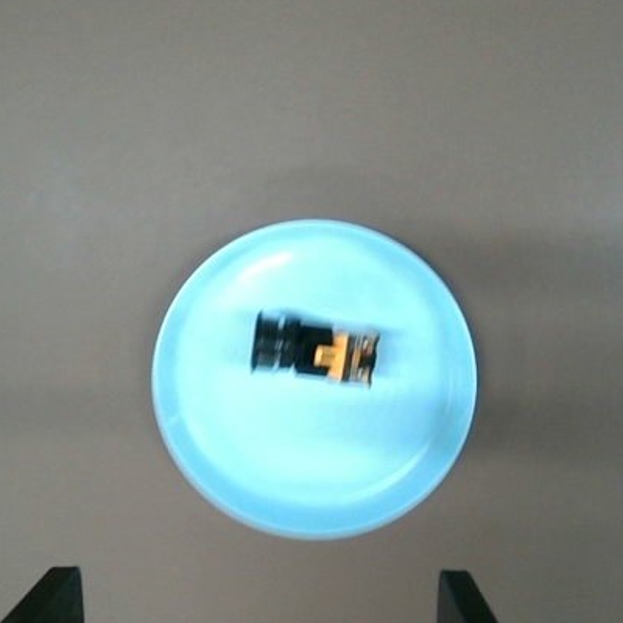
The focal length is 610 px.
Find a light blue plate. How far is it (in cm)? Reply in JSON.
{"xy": [301, 457], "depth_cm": 36.7}
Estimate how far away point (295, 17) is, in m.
0.319
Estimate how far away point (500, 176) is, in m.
0.329
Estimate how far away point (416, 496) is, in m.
0.359
